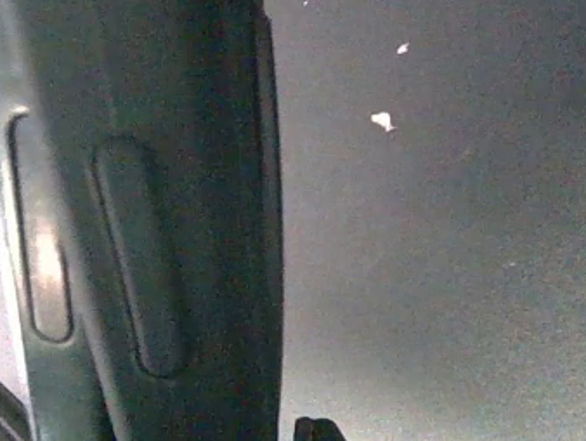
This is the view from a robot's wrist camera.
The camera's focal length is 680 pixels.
Operator: in the picture how much farther away pixel (288, 285) is than pixel (517, 268)
(a) 3 inches
(b) 2 inches
Robot: b
Operator: Under 10 inches from the camera, pixel (358, 6)?
(a) Yes
(b) No
Robot: a
Operator: In this picture, how far from the camera is pixel (572, 249)?
(a) 5 inches
(b) 13 inches
(c) 21 inches
(d) 9 inches
Robot: a
Operator: Does pixel (463, 87) or pixel (344, 131) sit farther from the camera?
(a) pixel (344, 131)
(b) pixel (463, 87)
Robot: a
Operator: How far back from the lens is pixel (397, 124)?
(a) 4 inches
(b) 9 inches
(c) 3 inches
(d) 6 inches
Robot: d
